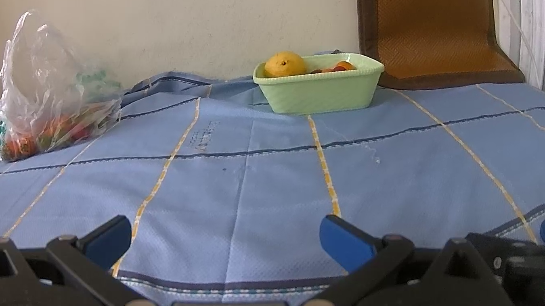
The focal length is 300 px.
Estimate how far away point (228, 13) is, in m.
0.491
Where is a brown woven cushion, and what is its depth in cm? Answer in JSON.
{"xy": [428, 9], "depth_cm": 43.7}
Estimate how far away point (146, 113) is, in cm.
49.0
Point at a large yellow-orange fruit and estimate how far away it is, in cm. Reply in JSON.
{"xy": [285, 64], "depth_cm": 43.6}
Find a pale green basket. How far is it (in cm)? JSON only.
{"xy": [319, 93], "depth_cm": 34.8}
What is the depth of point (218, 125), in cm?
38.6
